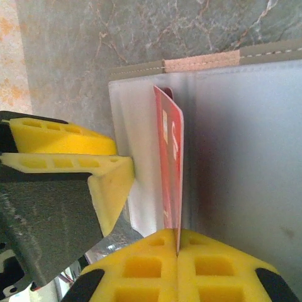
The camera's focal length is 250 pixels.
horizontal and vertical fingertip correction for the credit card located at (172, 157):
0.2 centimeters to the left, 3.3 centimeters up
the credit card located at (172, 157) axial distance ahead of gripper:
0.6 centimeters
